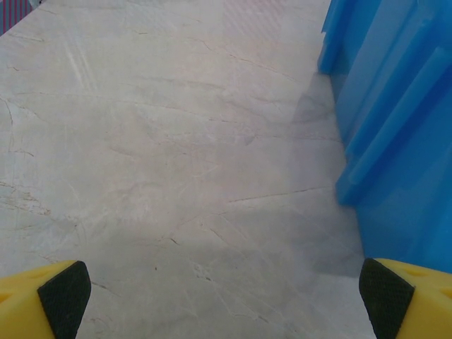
Aligning the claw with the blue container at (386, 56) in the tool frame takes 0.078 m right and 0.064 m up.
Along the gripper's pointing direction, the blue container at (386, 56) lies ahead of the fingertips by 0.073 m.
